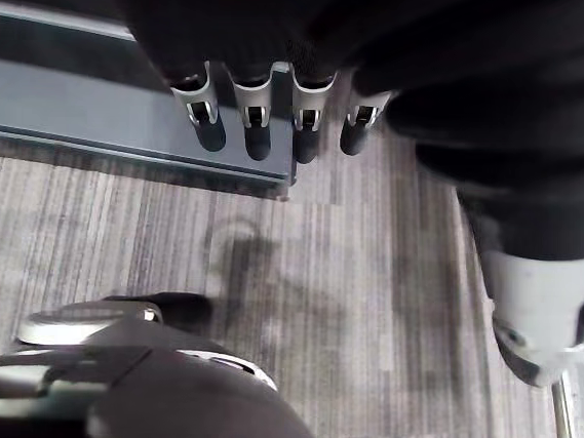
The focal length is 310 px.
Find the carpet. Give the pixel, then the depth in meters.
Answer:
[109,241], 0.547 meters

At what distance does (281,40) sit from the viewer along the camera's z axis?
0.244 ft

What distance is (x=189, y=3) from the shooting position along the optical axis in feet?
0.223

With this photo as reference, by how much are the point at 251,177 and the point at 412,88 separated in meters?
0.453

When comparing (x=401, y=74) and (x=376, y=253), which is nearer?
(x=401, y=74)

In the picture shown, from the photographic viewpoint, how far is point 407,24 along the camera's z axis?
59 mm

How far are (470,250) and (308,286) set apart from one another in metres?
0.430

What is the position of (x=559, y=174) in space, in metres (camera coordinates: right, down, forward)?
(0.055, -0.009, 0.065)

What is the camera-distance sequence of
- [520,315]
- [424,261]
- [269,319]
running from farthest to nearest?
[424,261], [269,319], [520,315]

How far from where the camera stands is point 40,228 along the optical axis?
1.711 feet

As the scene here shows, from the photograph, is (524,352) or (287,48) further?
(524,352)

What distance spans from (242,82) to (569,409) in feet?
2.674

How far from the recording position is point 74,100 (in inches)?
17.84

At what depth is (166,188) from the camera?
1.940 feet

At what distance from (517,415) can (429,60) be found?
3.135ft

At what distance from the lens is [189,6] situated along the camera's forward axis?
68mm

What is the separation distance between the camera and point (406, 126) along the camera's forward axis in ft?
0.260

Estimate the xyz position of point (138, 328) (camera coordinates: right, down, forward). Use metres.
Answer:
(-0.114, 0.082, 0.232)
